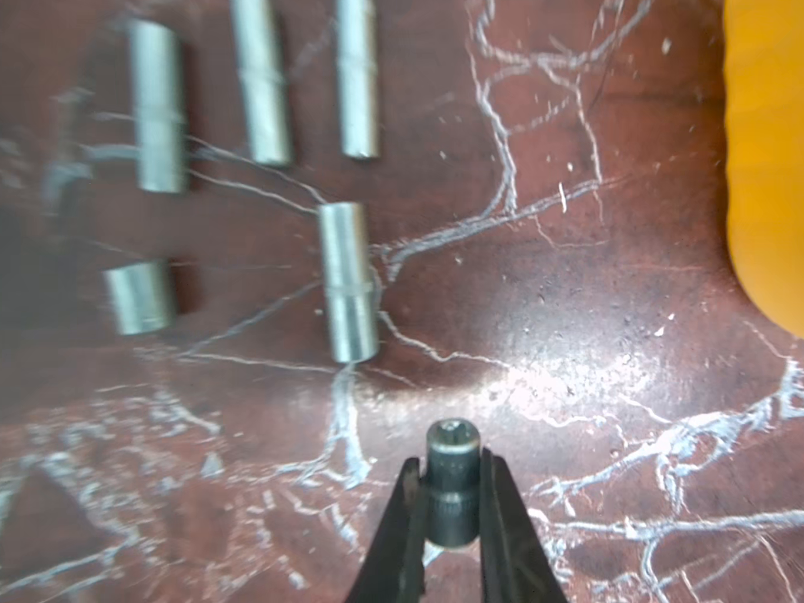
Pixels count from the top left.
Q: how long the silver socket @ <349, 287> is? Measure in cm.
A: 4.8 cm
Q: How much is the width of the silver socket @ <349, 287>? Measure in cm.
A: 1.5 cm
